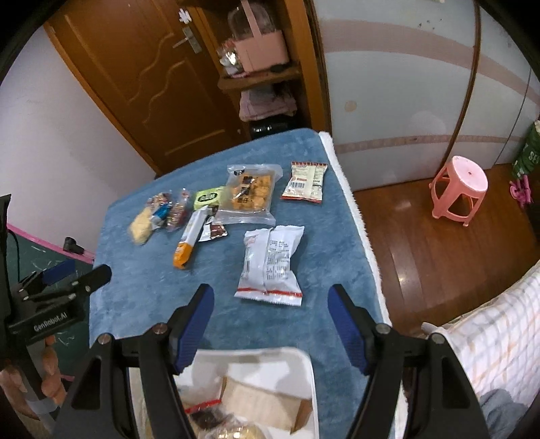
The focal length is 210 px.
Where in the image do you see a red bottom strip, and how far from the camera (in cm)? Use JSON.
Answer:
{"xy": [280, 293], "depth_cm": 26.0}

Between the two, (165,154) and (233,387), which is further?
(165,154)

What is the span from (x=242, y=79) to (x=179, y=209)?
568mm

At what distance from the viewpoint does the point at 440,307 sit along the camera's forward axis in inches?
27.82

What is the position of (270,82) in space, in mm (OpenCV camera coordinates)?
(1, -510, 567)

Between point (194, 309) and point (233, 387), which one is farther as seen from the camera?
point (233, 387)

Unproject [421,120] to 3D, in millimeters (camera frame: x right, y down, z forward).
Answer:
(667, -497, 627)

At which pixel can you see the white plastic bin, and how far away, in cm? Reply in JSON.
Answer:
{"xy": [303, 378], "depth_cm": 22.3}

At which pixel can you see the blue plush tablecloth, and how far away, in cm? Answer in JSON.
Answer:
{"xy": [141, 287], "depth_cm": 35.4}

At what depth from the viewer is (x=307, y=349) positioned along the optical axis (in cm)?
24.3

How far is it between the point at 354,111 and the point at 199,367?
86.8cm

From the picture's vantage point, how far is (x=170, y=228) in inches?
14.79

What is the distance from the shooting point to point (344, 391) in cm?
20.2

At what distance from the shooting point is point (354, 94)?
561 mm

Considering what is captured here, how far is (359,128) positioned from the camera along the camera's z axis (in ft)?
2.301

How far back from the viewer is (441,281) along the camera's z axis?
75.4 centimetres

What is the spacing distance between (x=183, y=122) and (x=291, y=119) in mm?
799

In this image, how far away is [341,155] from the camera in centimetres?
83.6

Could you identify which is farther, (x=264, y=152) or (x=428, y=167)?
(x=428, y=167)

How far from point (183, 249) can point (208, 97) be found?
1187 millimetres
